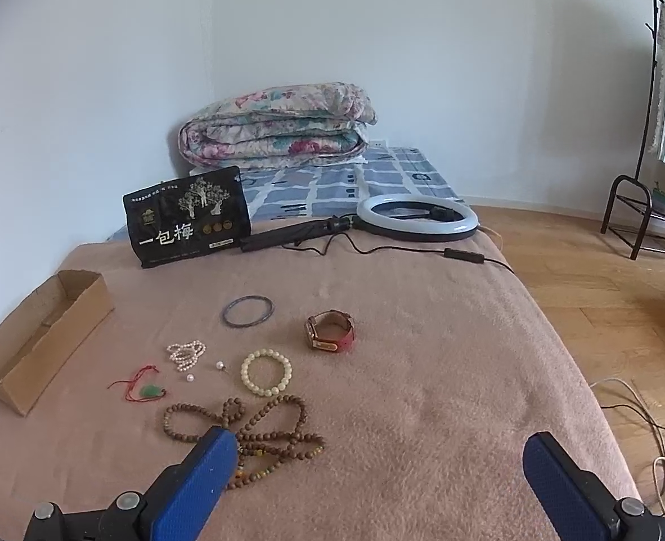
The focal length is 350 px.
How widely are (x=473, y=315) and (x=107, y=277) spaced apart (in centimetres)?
67.0

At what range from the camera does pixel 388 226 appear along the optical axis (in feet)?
2.041

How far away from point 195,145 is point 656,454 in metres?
1.727

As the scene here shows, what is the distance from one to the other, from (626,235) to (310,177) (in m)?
1.756

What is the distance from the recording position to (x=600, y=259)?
1247 millimetres

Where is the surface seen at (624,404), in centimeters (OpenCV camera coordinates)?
(71.8, 30.3, 58.1)

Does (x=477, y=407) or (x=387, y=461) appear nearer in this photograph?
(x=387, y=461)

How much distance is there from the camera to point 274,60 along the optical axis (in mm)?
1465

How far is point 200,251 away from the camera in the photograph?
627 mm

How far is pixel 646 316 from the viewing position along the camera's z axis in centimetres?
87.3

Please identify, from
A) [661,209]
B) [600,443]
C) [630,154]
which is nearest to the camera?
[600,443]

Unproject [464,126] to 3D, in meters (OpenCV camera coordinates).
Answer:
(0.640, -0.760, 1.570)

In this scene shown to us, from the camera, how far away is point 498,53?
53.07 inches

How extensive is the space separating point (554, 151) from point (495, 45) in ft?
2.197

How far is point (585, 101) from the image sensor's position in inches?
53.91

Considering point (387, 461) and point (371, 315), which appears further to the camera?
point (371, 315)

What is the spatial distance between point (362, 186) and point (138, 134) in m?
0.791

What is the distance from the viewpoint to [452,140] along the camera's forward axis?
161.4 cm

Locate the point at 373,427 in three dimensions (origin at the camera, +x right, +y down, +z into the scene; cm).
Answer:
(3.5, 13.9, 28.5)

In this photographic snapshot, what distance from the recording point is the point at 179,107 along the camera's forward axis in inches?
48.94

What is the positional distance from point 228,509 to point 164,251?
51.0 centimetres

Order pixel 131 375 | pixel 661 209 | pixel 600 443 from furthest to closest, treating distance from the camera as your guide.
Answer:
1. pixel 661 209
2. pixel 131 375
3. pixel 600 443

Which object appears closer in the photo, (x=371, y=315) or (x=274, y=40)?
(x=371, y=315)
